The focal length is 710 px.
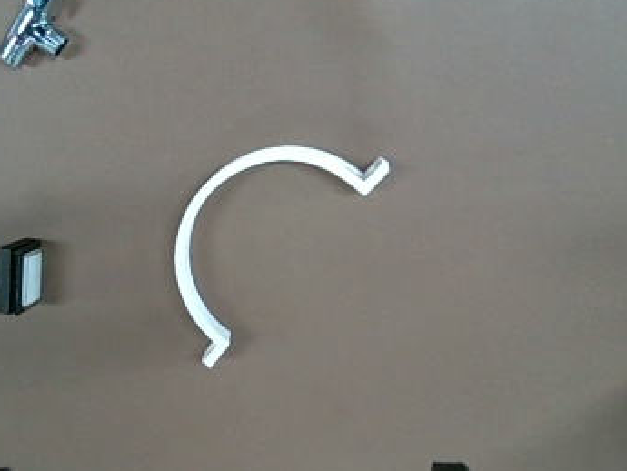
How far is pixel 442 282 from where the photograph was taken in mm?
536

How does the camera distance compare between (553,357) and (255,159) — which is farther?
(553,357)

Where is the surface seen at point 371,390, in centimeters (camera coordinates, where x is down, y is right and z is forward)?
(11.9, 4.4, 55.4)

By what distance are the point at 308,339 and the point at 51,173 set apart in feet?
0.747

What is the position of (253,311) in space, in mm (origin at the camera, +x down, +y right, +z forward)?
(57, -46, 535)

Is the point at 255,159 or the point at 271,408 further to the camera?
the point at 271,408

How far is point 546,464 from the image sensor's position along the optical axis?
22.66 inches

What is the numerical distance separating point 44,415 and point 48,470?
0.048 metres

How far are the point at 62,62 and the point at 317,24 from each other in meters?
0.182

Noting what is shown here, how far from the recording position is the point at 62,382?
542mm

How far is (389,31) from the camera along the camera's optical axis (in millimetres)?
492

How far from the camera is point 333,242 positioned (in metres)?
0.525

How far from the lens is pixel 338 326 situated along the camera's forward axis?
541mm

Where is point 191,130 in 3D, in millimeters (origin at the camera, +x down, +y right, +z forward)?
(-76, -88, 502)

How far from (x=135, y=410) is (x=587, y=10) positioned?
446mm

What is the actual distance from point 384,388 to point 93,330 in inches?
9.00

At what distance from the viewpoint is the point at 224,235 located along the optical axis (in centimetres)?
52.0

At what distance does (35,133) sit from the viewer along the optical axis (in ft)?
1.630

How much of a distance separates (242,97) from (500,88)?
7.22 inches

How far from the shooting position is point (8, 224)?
511 mm
